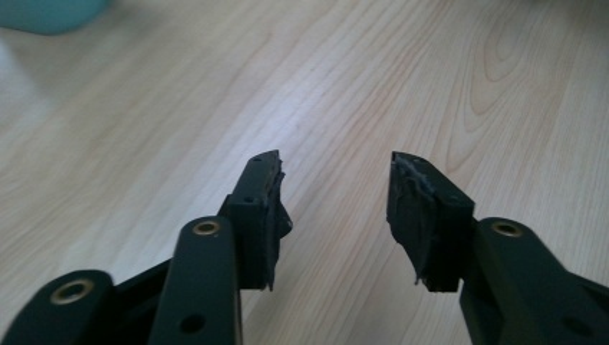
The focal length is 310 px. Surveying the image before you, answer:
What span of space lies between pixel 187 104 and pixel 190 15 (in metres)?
0.06

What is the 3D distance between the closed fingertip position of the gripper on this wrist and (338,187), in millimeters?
45

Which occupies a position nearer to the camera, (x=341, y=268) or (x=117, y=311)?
(x=117, y=311)

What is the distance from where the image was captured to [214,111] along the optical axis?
0.536 feet

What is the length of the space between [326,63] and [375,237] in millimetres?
104

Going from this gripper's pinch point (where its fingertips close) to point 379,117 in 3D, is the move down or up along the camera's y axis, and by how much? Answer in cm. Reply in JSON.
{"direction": "up", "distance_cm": 3.3}

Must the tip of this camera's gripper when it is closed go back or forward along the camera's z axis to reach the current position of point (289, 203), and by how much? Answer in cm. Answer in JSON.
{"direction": "forward", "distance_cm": 3.8}

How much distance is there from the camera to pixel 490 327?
6.6 cm

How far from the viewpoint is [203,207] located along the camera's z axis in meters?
0.14

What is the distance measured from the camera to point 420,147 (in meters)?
0.17

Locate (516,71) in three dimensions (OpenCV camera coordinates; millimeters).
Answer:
(138, -66, 202)

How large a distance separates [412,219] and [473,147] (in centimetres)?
11.0

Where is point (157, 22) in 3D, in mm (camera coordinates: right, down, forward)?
(-86, -88, 181)

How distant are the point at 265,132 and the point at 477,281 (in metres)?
0.12

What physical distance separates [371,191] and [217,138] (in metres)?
0.08

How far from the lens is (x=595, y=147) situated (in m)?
0.18

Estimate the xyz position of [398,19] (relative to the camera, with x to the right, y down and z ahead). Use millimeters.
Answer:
(63, -102, 207)

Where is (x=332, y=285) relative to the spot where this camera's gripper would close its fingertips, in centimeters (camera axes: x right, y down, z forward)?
(0.2, 4.8, 2.6)

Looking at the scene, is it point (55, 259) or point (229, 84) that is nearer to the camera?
point (55, 259)

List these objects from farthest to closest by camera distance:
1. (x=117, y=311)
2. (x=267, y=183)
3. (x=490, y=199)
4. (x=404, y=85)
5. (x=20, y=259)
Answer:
(x=404, y=85) > (x=490, y=199) > (x=20, y=259) > (x=267, y=183) > (x=117, y=311)

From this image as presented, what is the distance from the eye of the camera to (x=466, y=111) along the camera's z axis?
184 mm

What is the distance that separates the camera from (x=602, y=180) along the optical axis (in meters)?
0.18

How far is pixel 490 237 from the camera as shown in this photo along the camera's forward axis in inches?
2.69

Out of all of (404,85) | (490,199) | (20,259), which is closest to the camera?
(20,259)

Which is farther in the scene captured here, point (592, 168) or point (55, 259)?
point (592, 168)

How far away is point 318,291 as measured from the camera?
0.447ft
